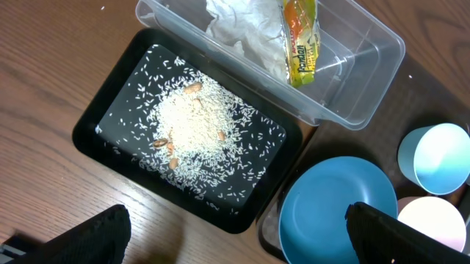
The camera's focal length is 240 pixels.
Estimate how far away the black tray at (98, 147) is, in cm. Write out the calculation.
True size: about 29.9 cm
Opposite edges: (106, 80), (278, 185)
Size in pixels = sqrt((278 - 106)^2 + (185 - 80)^2) = 202 px
Distance from the camera = focal length * true size / size in pixels = 240 * 29.9 / 202 = 35.5 cm
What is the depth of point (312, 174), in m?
0.391
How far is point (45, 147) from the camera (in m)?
0.328
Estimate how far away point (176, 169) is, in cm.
35.9
